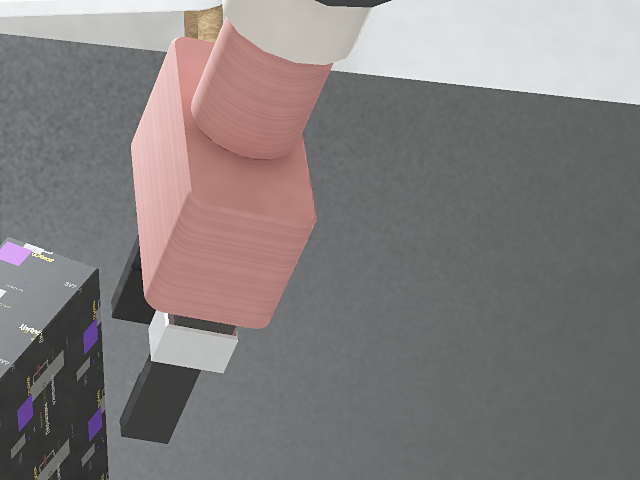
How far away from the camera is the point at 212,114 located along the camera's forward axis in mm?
924

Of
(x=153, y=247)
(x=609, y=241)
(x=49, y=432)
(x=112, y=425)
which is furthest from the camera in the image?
(x=609, y=241)

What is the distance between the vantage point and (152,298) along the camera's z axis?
93.4 centimetres

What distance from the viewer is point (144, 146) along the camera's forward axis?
983mm

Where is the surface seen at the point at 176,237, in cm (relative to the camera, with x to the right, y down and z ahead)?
(-5.4, -0.1, 91.5)

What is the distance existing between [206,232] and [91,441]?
1.527 ft

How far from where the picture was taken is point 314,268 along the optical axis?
5.345 ft

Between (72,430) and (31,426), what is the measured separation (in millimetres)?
53

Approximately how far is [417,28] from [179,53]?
8.048ft

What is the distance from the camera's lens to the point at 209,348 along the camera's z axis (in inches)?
37.52

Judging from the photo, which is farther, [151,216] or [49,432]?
[49,432]

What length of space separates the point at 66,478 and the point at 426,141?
0.496m

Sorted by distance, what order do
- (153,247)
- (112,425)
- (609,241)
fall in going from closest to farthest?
(153,247)
(112,425)
(609,241)

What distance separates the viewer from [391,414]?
1.525 metres

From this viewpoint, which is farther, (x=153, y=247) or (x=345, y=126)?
(x=345, y=126)

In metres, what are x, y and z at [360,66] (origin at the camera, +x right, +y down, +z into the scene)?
(0.055, -0.238, 3.332)

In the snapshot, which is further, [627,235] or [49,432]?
[627,235]

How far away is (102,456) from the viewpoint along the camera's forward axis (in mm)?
1375

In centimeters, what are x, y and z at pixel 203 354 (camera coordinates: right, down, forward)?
(-4.6, 4.5, 95.5)

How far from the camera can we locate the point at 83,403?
4.354 ft

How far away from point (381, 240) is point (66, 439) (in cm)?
39.2

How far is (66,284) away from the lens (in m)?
1.279

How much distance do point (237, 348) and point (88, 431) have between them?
0.779ft
